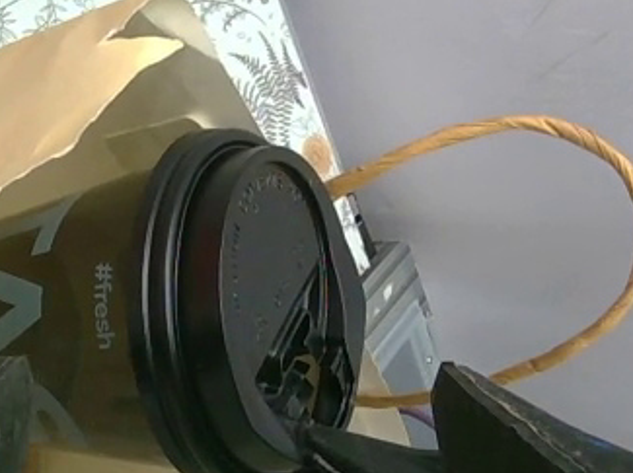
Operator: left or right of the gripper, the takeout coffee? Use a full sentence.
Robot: The side of the gripper that the takeout coffee is on is the left.
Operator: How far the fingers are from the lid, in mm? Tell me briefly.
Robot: Distance from the fingertips to the lid: 21 mm.
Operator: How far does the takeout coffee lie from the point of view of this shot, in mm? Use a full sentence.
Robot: Seen from the camera, the takeout coffee lies at a depth of 161 mm.
